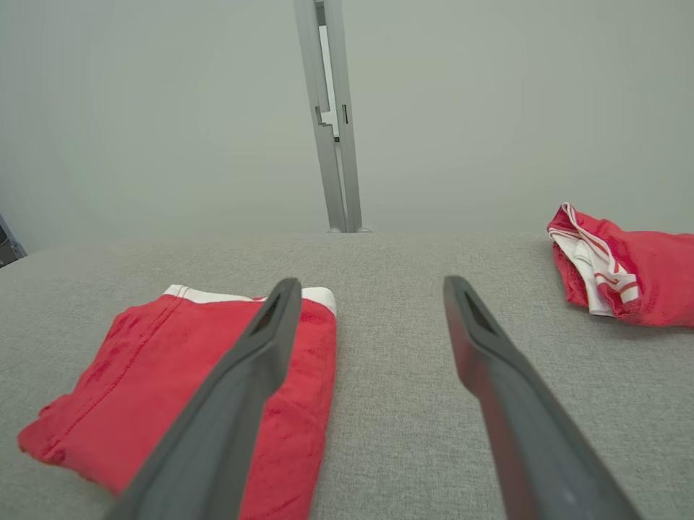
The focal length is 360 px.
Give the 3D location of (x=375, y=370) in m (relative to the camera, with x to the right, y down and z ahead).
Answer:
(0.022, 0.082, 0.262)

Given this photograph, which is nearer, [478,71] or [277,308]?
[277,308]

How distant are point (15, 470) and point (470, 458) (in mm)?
295

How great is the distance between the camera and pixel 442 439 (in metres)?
0.21

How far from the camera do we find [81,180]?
899 mm

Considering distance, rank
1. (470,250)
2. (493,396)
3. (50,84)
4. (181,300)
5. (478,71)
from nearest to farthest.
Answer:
(493,396)
(181,300)
(470,250)
(478,71)
(50,84)

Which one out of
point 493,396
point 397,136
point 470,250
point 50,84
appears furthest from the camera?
point 50,84

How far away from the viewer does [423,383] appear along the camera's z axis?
0.25m

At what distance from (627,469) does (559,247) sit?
213 mm

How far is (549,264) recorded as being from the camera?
36.0 cm

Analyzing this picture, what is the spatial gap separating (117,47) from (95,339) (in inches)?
26.39

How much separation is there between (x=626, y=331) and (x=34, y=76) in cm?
114.6

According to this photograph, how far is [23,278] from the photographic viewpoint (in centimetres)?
48.6

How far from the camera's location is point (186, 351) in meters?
0.24

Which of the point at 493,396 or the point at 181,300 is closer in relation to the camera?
the point at 493,396

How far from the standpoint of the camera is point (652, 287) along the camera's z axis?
0.868 feet

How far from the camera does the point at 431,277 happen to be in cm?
35.8

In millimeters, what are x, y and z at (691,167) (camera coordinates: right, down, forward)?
(628, -169, 606)

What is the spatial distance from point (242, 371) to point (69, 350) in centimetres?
34.3

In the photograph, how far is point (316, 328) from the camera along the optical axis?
0.874ft

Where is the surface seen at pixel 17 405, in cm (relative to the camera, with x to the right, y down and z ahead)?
(-25.9, 11.5, 27.9)

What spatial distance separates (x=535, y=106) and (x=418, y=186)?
0.827 ft

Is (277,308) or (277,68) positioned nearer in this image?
(277,308)
